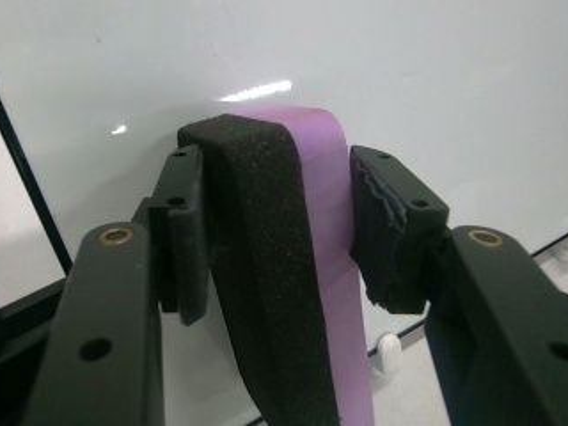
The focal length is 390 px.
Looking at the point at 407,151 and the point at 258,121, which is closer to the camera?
the point at 258,121

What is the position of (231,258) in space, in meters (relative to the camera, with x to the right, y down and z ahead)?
(-0.014, 0.012, 0.104)

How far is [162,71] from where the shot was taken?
10.9 cm

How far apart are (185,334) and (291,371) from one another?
4.8cm

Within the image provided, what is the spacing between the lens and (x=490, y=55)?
0.17m

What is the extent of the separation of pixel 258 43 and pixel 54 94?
2.44 inches

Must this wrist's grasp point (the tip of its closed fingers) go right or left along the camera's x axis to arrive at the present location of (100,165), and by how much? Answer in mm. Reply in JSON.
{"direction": "left", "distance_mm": 49}

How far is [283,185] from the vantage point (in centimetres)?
9.4

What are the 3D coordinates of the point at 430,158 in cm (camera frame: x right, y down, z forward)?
(6.4, -2.4, 17.4)

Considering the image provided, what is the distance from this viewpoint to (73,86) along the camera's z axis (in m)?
0.10

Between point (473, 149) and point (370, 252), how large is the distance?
11.9 centimetres

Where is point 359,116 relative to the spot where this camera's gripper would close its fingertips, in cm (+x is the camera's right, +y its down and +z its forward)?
(3.2, -3.2, 4.1)

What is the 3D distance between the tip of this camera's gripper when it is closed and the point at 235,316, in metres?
0.04

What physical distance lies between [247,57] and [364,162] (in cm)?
5.2

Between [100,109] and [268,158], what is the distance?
51 millimetres

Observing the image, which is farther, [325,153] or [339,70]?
[339,70]

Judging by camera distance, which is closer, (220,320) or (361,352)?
(361,352)

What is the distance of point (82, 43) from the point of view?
9.7 centimetres

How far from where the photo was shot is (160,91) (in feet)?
0.36

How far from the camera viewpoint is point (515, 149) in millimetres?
204

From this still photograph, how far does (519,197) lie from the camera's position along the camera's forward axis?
218 mm

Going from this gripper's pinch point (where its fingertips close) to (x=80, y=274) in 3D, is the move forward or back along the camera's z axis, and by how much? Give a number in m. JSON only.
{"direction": "back", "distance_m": 0.045}

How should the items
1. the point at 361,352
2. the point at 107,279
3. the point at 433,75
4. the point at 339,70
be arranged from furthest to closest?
the point at 433,75 > the point at 339,70 > the point at 361,352 > the point at 107,279

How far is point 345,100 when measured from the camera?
14.4 centimetres

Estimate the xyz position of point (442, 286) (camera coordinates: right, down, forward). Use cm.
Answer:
(3.2, 1.5, 7.9)

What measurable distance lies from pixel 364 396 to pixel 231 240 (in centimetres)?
6.8

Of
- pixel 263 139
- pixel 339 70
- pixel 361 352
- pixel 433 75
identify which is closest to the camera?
pixel 263 139
